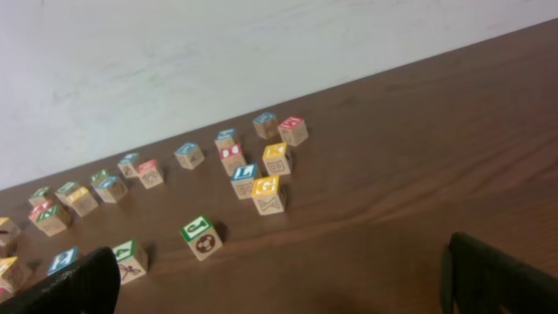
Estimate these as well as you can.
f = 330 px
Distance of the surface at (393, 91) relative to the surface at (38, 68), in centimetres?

Somewhere around 61.4 centimetres.

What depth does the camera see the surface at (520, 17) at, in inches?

The camera is 22.0 inches from the surface at (520, 17).

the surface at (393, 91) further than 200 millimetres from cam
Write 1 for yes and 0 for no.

1

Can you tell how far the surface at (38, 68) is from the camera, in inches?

Depth: 22.0 inches.

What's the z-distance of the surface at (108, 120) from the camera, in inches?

24.4 inches.

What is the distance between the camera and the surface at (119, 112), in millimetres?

Approximately 612 millimetres.

